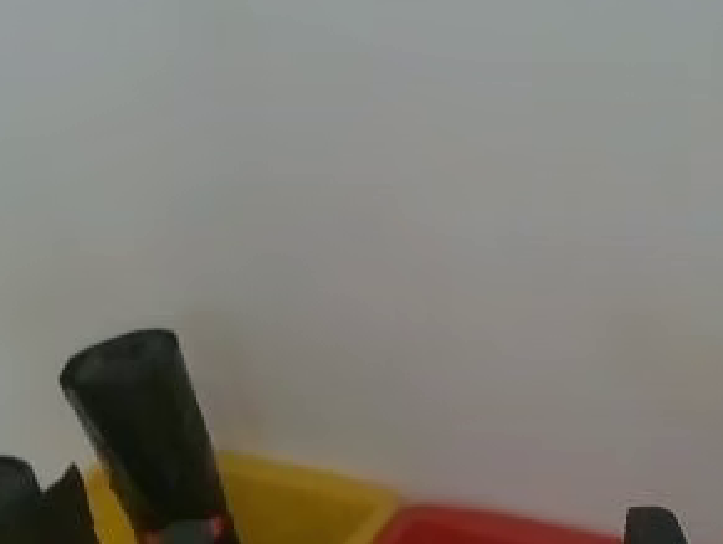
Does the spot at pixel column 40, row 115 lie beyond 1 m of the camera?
no

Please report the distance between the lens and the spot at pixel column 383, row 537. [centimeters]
42.6 cm

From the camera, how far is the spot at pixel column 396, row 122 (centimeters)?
36.9 cm

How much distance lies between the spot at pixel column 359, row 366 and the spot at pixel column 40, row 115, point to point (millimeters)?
192 mm

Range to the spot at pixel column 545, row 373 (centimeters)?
38.5 cm

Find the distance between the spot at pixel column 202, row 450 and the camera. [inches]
16.9 in

